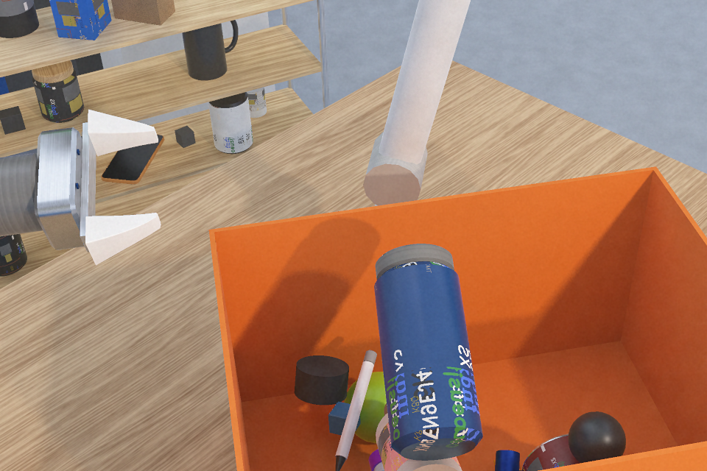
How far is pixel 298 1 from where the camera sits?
1770 mm

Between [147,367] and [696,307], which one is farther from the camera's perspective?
[147,367]

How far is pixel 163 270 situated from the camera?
115.3 cm

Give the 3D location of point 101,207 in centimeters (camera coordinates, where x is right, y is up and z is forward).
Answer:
(-50.8, 5.7, 204.7)

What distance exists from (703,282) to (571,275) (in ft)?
0.505

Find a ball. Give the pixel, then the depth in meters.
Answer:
(596, 437), 0.801 meters

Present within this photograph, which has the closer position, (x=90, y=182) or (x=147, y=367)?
(x=90, y=182)

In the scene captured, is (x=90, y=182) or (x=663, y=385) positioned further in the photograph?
(x=663, y=385)

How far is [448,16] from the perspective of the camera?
0.883 m

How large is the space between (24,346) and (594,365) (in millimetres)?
591

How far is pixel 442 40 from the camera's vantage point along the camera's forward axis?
35.38 inches

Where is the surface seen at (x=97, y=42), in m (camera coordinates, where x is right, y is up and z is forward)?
(-0.423, 0.320, 1.676)

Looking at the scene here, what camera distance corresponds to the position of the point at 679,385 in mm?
913

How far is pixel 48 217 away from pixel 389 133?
1.150 ft

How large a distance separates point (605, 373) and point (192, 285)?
45.5 centimetres

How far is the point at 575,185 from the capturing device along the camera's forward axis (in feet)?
2.941

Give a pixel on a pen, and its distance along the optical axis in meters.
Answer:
(355,409), 0.877 meters

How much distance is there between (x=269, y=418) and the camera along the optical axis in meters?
0.977

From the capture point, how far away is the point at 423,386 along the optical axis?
712 mm
